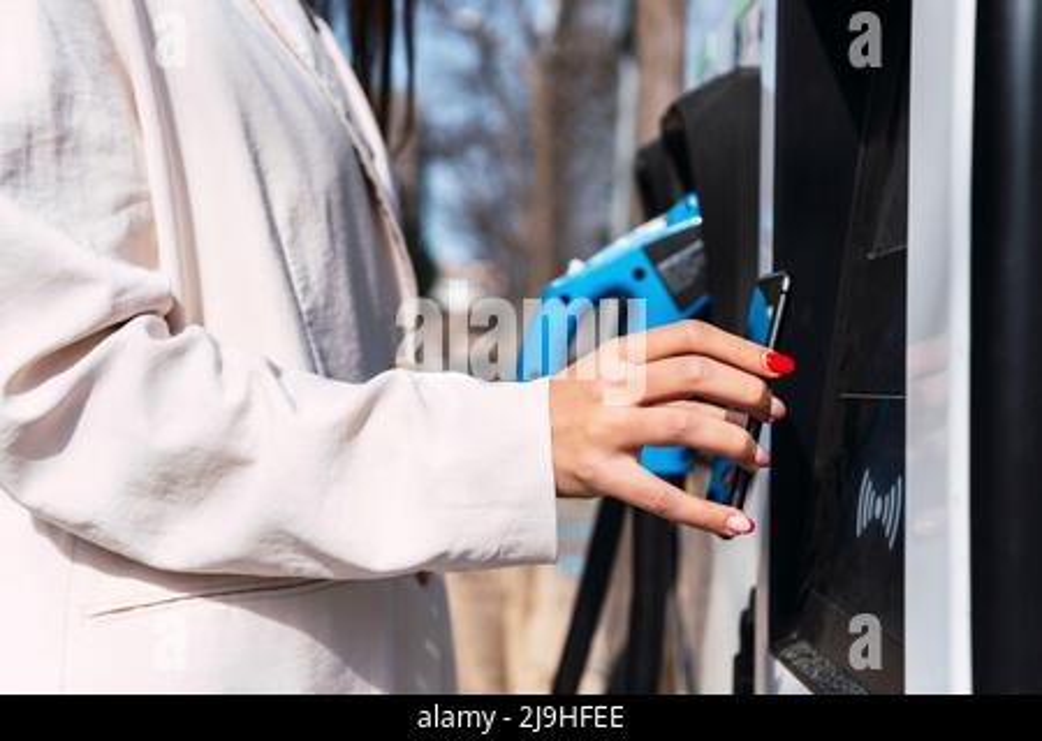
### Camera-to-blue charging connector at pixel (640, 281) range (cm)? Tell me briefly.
Maybe 168 cm.

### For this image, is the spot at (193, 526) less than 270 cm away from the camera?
Yes

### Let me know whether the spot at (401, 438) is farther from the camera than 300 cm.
No

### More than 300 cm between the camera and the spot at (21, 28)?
No

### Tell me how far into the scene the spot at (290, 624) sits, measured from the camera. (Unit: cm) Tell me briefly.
Depth: 135 cm.

